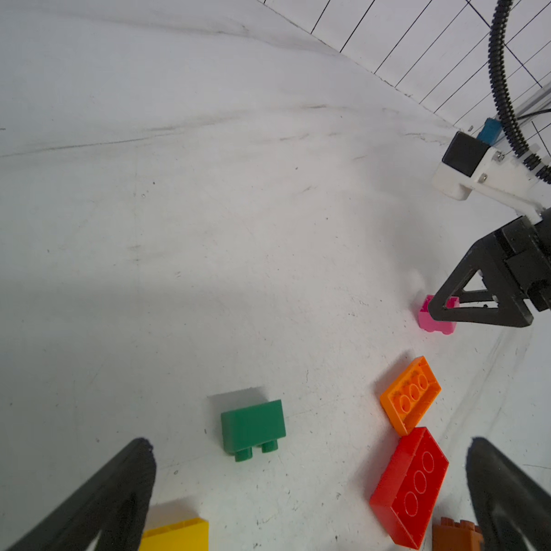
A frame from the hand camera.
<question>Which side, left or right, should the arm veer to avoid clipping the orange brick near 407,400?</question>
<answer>left</answer>
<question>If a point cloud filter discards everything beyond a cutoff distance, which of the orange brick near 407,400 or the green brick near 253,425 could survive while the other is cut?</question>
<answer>the green brick</answer>
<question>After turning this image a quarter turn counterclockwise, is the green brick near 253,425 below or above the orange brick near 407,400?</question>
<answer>below</answer>
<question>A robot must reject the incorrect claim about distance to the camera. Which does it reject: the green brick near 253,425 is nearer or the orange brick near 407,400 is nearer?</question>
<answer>the orange brick is nearer</answer>
